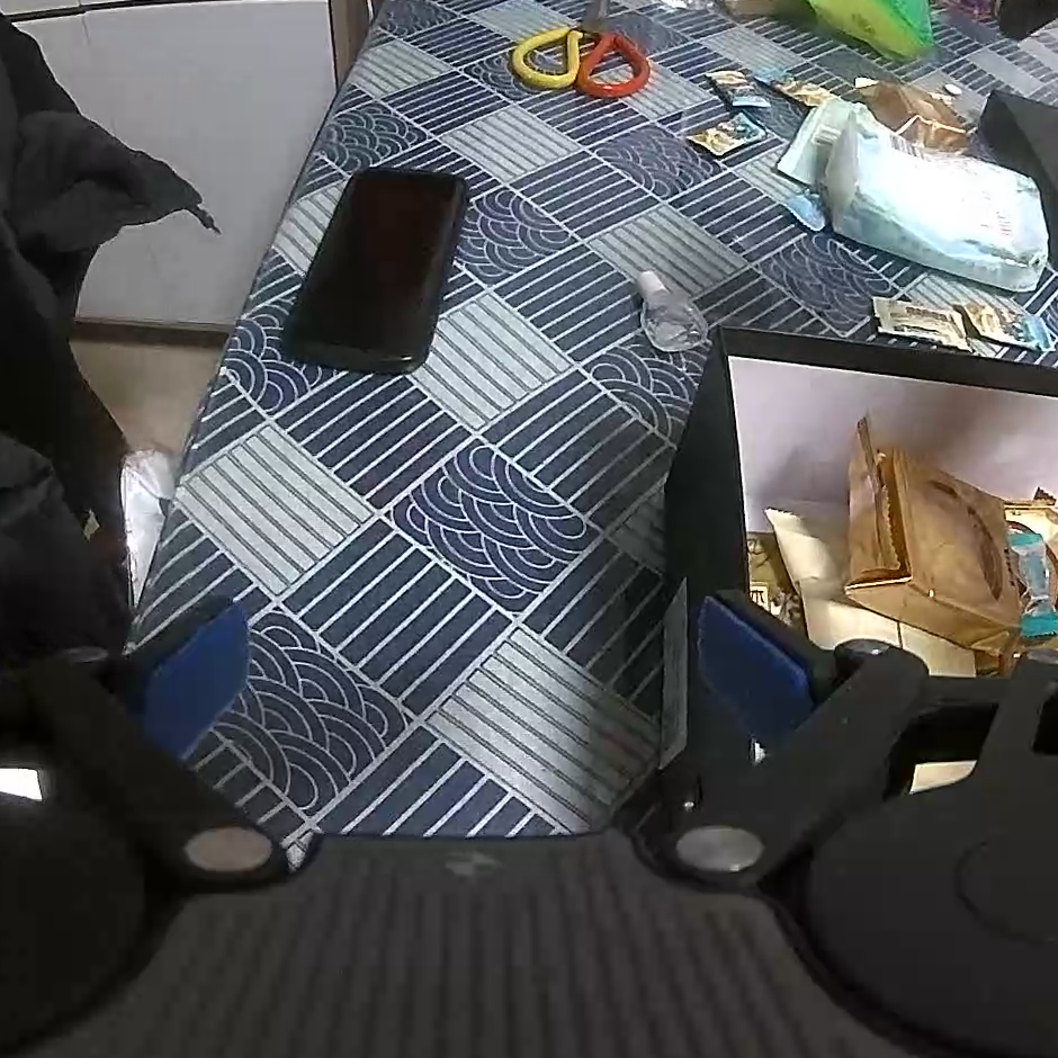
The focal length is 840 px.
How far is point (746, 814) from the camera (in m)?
0.065
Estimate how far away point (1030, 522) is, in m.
0.338
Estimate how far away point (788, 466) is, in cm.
35.3
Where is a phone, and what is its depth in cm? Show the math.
Location: (370, 298)
Edges: (316, 252), (445, 285)
Apparent span = √((445 − 316)² + (285 − 252)²) = 133 px
Physical span ≈ 7.9 cm
Depth = focal length × physical span ÷ apparent span = 840 × 7.9 ÷ 133 = 49.9 cm
